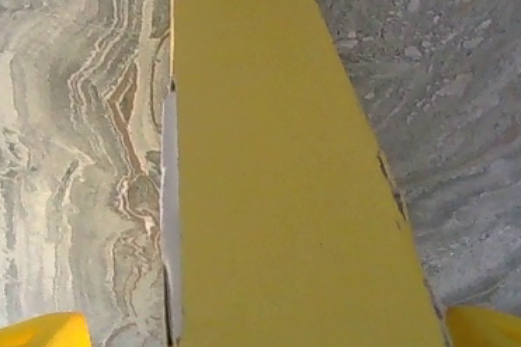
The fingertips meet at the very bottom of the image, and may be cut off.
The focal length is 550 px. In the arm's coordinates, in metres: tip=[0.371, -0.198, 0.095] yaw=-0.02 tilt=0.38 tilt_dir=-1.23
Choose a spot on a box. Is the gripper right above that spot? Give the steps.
Box: pixel (281, 215)
Going straight down, the gripper lands at: (220, 53)
Gap right in the picture ≈ 0.003 m
Gap up in the picture ≈ 0.029 m, ignoring height (the point only appears below the landing spot because of the viewpoint)
Picture right, in the arm's axes = (cos(yaw), sin(yaw)) = (cos(-0.02), sin(-0.02)) = (1.000, -0.020)
Picture up, in the arm's axes = (-sin(yaw), cos(yaw)) = (0.020, 1.000)
Move = gap right * picture right + gap up * picture up = 0.003 * (1.000, -0.020) + 0.029 * (0.020, 1.000) = (0.004, 0.029) m
Target = tip + move = (0.371, -0.198) + (0.004, 0.029) = (0.375, -0.169) m
Distance to move = sqrt(0.004^2 + 0.029^2) = 0.029 m
Lined up (within 0.02 m)? 0.029 >= 0.02, so no
